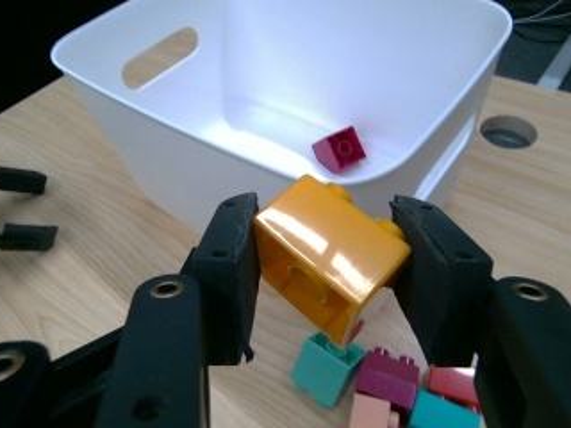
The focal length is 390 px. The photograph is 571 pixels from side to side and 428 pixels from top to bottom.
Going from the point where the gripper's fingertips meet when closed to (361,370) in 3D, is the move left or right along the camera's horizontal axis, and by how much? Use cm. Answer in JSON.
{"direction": "right", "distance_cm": 3.2}

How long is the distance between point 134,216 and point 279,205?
0.966ft

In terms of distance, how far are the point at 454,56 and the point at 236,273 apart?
24.9 cm

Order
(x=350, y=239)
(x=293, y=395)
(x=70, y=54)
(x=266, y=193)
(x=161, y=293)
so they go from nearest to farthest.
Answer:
(x=161, y=293), (x=350, y=239), (x=266, y=193), (x=293, y=395), (x=70, y=54)

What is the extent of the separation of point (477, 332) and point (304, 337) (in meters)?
0.199

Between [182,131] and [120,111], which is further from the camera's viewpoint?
[120,111]

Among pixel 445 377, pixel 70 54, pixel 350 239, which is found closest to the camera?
pixel 350 239

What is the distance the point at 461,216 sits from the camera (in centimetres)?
30.9

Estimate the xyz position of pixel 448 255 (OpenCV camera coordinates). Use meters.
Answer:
(0.032, 0.008, 0.075)

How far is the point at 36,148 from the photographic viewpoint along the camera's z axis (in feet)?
1.475

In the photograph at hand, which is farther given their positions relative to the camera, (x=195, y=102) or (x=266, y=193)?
(x=195, y=102)

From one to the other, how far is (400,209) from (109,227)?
31.8 centimetres

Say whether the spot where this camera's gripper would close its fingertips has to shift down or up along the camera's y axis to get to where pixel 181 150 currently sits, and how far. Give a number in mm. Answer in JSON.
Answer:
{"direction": "up", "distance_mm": 42}

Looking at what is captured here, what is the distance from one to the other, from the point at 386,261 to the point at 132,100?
304 millimetres

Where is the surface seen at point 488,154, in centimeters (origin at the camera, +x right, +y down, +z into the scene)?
(18.4, -5.4, 34.7)

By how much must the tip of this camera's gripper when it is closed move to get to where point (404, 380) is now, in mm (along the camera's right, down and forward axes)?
(54, 84, 99)

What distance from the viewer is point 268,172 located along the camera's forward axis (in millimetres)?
164

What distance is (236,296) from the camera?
7.7 centimetres

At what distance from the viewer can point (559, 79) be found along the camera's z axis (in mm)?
1341

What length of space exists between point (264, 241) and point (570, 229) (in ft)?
0.960

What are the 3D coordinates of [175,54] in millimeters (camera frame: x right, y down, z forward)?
(-152, -222, 539)

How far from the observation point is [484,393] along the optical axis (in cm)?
7.2

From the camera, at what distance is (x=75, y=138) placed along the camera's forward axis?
0.451 metres

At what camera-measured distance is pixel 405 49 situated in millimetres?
280

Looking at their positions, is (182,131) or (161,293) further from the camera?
(182,131)

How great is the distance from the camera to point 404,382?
211mm

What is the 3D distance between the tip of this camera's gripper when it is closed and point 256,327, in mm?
180
